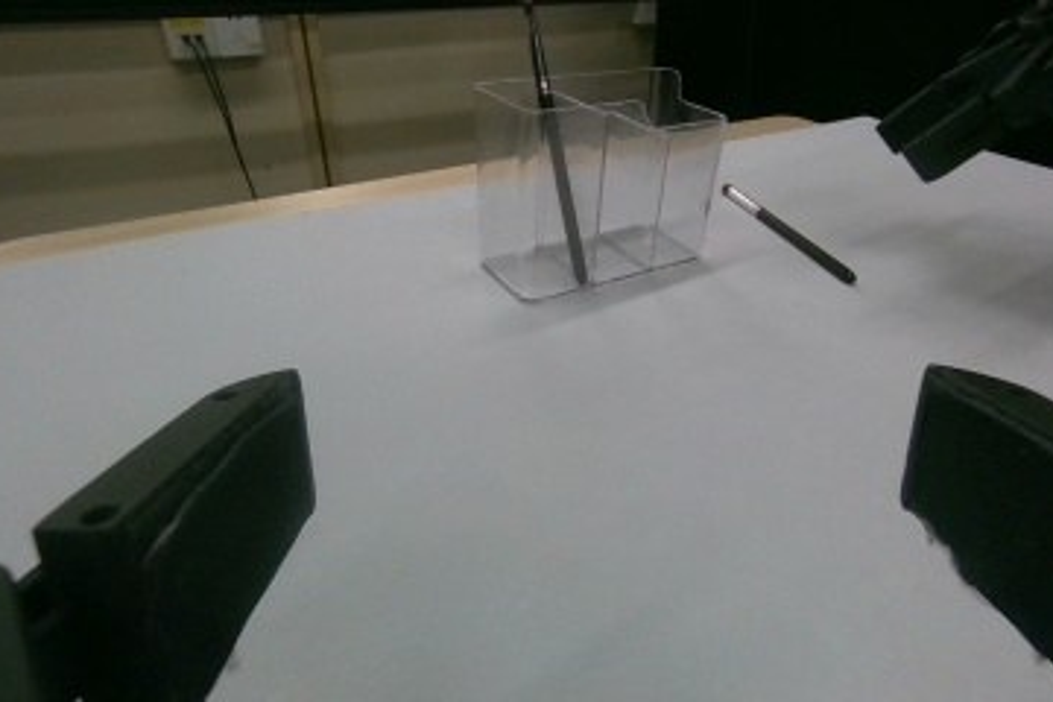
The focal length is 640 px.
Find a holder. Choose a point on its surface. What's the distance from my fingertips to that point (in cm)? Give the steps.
Where the fingertips would meet: at (599, 392), depth ≈ 11.4 cm
Holder: at (642, 138), depth ≈ 31.8 cm
Ahead = object depth − fingertip depth = 31.8 − 11.4 = 20.4 cm
Right of the fingertips ≈ 3.9 cm
Down from the fingertips ≈ -11.4 cm
Distance = √(ahead² + right² + down²) = √(20.4² + 3.9² + (-11.4)²) = 23.7 cm
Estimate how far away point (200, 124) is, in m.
1.281
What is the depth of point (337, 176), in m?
1.522
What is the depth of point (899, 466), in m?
0.247
